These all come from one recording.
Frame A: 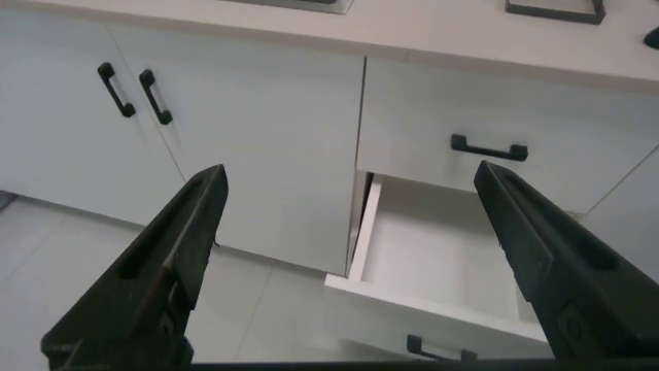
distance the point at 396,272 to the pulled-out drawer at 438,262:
8.8 cm
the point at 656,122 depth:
37.4 cm
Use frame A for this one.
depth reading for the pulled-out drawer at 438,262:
65.2 cm
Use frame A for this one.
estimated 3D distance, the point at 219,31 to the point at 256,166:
25.5 cm
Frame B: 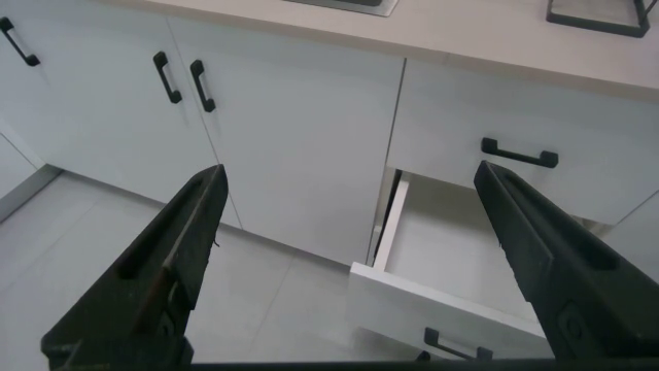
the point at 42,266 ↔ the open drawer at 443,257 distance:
114.2 cm
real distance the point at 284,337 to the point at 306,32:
76.7 cm
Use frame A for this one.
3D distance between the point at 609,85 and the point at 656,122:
8.9 cm
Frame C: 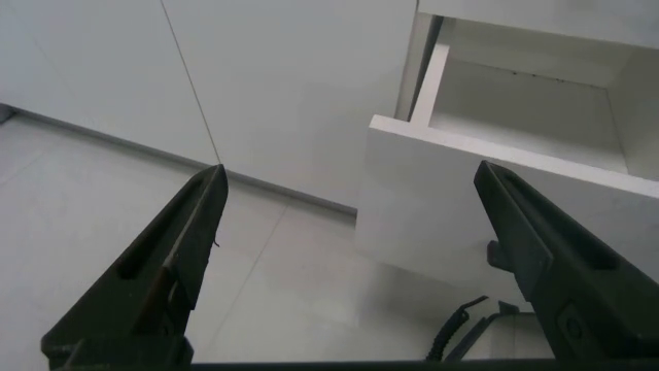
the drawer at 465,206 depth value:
29.8 cm
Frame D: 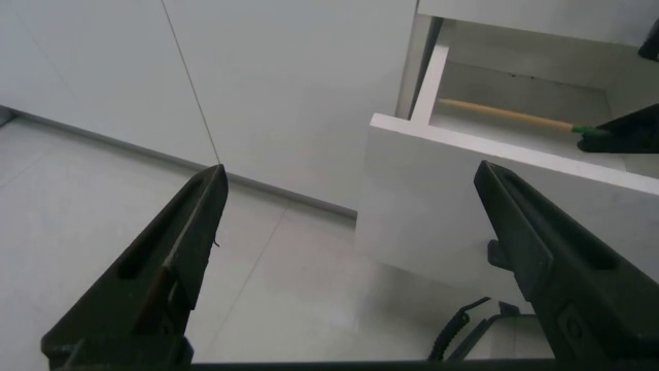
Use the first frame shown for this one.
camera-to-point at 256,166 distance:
61.4 cm
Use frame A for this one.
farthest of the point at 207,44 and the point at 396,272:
the point at 396,272
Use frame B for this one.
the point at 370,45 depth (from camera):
41.1 cm
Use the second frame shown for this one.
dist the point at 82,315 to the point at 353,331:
92.6 cm
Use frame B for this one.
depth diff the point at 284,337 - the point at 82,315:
83.3 cm
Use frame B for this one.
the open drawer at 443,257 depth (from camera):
67.2 cm
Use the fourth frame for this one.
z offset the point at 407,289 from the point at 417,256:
32.1 cm
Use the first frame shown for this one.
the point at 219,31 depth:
40.7 cm
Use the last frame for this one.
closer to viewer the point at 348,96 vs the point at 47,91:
the point at 348,96
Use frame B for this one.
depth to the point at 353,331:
91.3 cm
